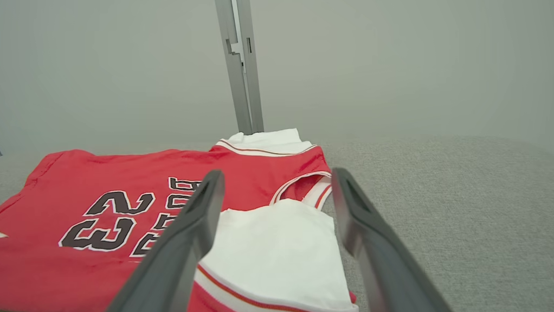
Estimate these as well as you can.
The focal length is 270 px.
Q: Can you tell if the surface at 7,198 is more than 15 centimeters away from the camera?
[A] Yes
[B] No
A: [A] Yes
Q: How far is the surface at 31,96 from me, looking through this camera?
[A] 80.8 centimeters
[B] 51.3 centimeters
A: [A] 80.8 centimeters
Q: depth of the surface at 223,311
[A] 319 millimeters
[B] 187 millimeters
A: [B] 187 millimeters
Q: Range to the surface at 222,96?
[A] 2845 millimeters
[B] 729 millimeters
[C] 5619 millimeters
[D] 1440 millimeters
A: [B] 729 millimeters
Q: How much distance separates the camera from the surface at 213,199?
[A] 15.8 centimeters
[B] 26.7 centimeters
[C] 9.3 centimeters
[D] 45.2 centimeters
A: [C] 9.3 centimeters
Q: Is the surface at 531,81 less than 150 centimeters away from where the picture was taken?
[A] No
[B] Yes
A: [B] Yes
